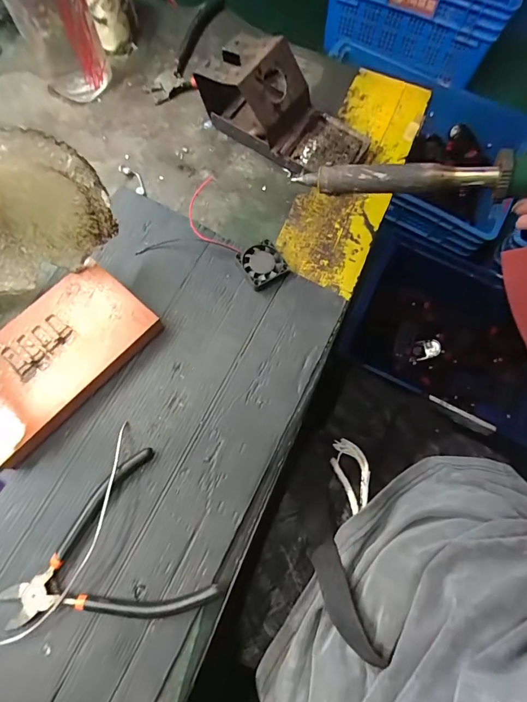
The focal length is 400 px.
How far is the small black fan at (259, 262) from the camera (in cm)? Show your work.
Edges: (251, 245), (273, 282)
Physical span ≈ 4.1 cm
Apparent span = sqrt((273 - 251)^2 + (282 - 245)^2) = 43 px
Depth = focal length * physical span / apparent span = 400 * 4.1 / 43 = 38.1 cm
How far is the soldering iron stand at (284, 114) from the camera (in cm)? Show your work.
Edges: (242, 33), (352, 164)
Physical span ≈ 17.2 cm
Apparent span = sqrt((352 - 242)^2 + (164 - 33)^2) = 171 px
Depth = focal length * physical span / apparent span = 400 * 17.2 / 171 = 40.2 cm
